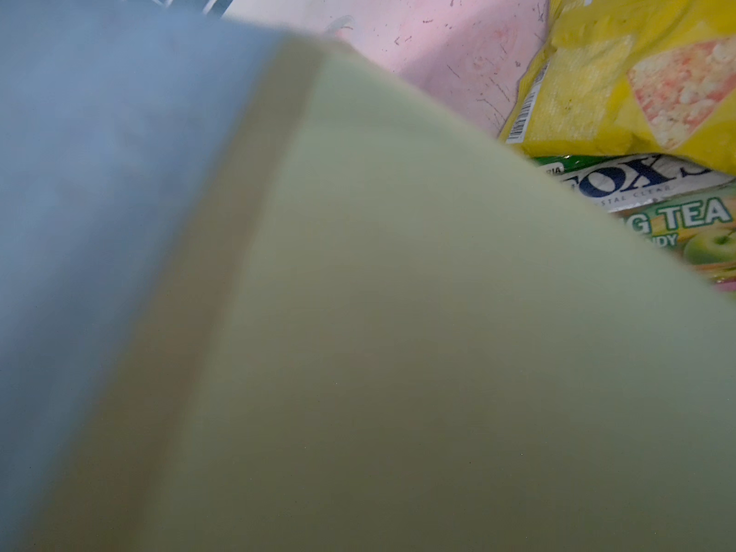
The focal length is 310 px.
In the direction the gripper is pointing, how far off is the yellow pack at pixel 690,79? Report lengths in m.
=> 0.097m more.
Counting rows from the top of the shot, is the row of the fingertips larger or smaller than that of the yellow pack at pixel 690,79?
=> The row number is larger for the fingertips.
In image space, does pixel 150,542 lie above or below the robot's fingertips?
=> Pixel 150,542 appears below the robot's fingertips in the picture.
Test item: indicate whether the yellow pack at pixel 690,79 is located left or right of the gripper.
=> Easy: right.
